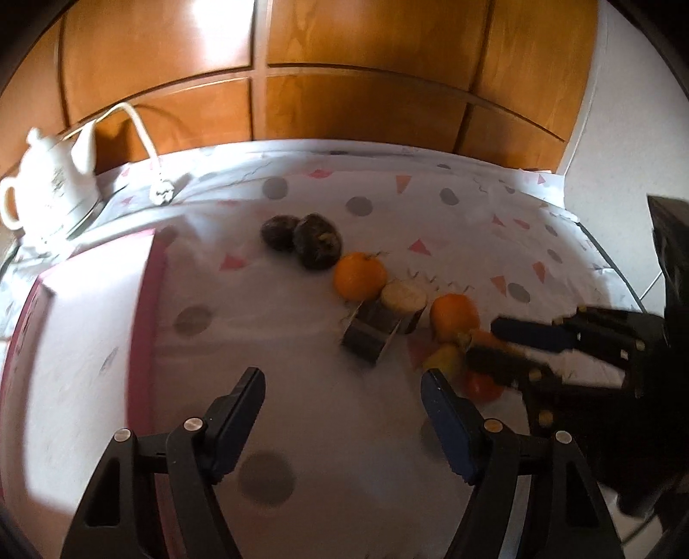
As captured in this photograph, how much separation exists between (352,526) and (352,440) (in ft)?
0.168

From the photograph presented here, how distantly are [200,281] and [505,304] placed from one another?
0.908 feet

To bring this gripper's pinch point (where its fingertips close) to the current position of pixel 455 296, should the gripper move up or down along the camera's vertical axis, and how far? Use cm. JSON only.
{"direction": "up", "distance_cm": 3.7}

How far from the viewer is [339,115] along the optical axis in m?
0.363

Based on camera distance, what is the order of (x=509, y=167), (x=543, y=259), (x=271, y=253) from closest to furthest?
(x=271, y=253)
(x=543, y=259)
(x=509, y=167)

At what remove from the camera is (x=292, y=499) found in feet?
0.349

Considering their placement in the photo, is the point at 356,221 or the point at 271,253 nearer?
the point at 271,253

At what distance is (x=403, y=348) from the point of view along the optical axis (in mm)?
180

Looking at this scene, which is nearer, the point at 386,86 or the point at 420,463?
the point at 420,463

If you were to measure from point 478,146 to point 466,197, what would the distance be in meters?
0.231

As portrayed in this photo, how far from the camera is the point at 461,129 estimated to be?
0.405 m

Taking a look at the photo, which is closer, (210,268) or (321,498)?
(321,498)

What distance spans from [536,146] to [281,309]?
695 millimetres

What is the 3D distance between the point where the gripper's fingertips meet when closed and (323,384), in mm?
32

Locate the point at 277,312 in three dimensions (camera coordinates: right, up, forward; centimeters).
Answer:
(-4.6, -0.9, 18.6)

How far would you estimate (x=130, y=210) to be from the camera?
26.1 centimetres

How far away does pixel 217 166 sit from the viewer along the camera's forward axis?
338mm

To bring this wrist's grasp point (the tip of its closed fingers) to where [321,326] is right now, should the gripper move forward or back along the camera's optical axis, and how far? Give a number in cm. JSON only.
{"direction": "forward", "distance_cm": 5.3}

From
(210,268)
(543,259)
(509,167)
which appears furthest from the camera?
(509,167)

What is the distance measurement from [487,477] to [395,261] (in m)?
0.210

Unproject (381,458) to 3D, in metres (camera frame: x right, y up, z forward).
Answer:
(0.022, -0.088, 0.127)

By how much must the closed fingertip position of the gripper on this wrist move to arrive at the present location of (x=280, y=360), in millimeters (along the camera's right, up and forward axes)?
(-39, -4, 31)

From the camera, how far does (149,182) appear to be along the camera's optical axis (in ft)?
1.009

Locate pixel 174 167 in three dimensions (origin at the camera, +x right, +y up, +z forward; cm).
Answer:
(-26.5, 21.0, 31.9)

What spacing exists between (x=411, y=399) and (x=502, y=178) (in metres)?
0.529

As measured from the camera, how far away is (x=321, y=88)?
12.62 inches

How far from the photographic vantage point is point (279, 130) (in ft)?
1.195
